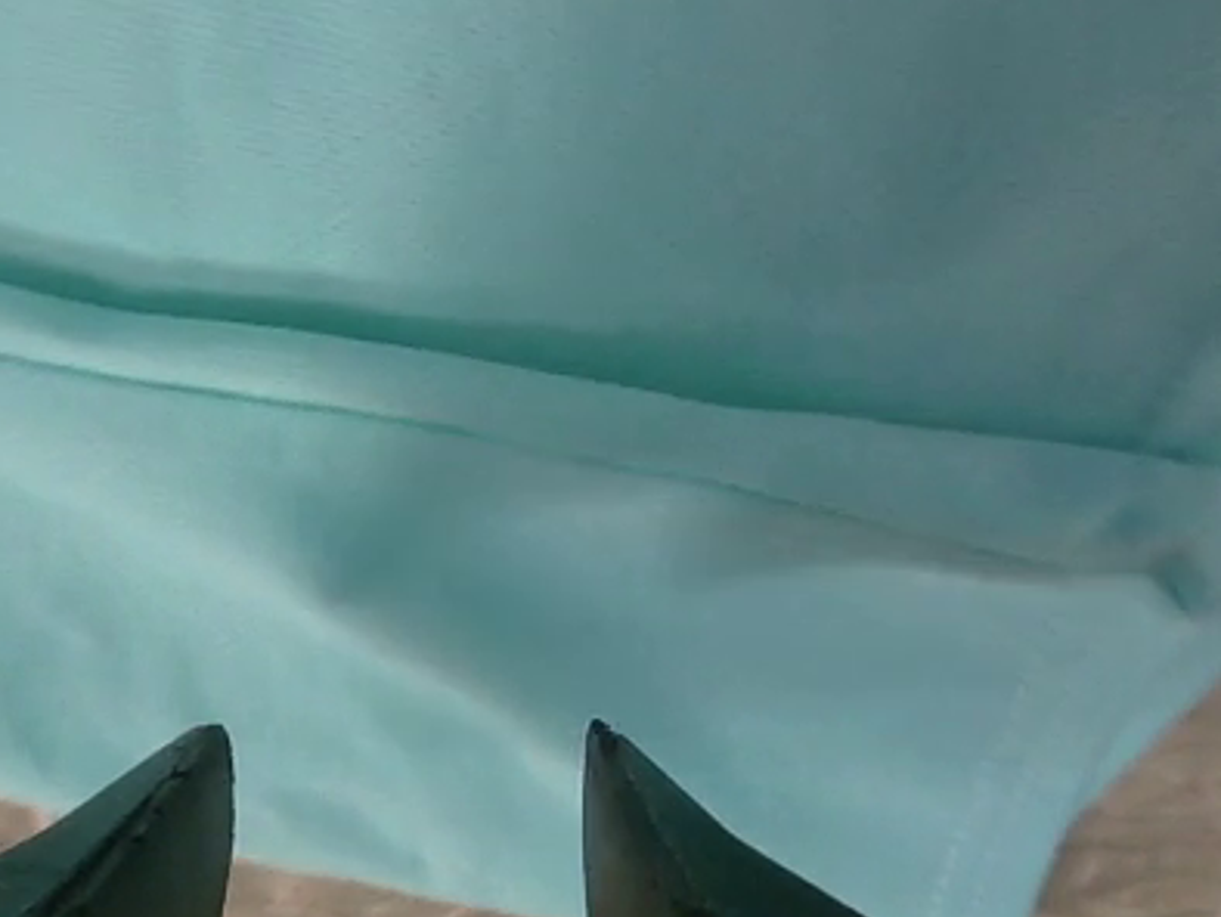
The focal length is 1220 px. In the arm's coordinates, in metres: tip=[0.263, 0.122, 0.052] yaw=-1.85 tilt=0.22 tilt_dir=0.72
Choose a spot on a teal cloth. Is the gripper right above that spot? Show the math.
Teal cloth: pixel (804, 323)
Going straight down, the gripper lands at: (464, 545)
Offset right in the image ≈ 0.041 m
Offset up in the image ≈ 0.041 m
Image right, in the arm's axes = (cos(yaw), sin(yaw)) = (cos(-1.85), sin(-1.85)) = (-0.276, -0.961)
Image up, in the arm's axes = (-sin(yaw), cos(yaw)) = (0.961, -0.276)
Move = offset right × image right + offset up × image up = 0.041 × (-0.276, -0.961) + 0.041 × (0.961, -0.276) = (0.028, -0.051) m
Goal = tip + move = (0.263, 0.122) + (0.028, -0.051) = (0.291, 0.071) m
Length of the move = √(0.028² + (-0.051)²) = 0.058 m
Lined up (within 0.02 m)? 0.058 ≥ 0.02, so no
